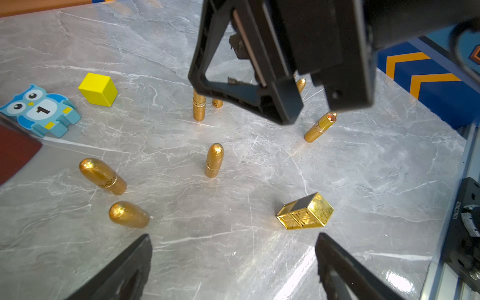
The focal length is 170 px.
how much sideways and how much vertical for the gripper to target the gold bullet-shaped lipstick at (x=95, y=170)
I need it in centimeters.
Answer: 12.3 cm left; 0.3 cm up
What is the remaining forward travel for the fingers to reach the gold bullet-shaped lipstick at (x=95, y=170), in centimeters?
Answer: 6.2 cm
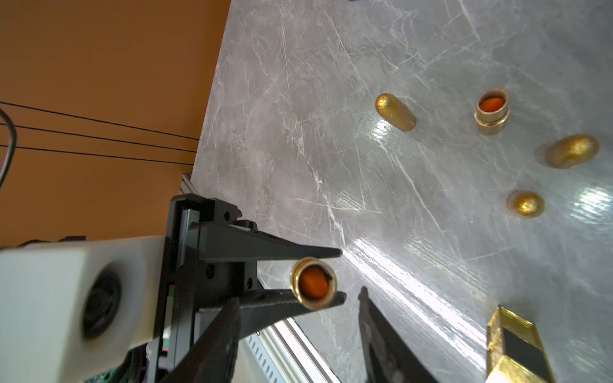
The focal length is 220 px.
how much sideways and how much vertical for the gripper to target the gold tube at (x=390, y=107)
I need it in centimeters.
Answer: 7.3 cm right; 6.4 cm up
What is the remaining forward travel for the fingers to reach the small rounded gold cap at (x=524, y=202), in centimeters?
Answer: 6.4 cm
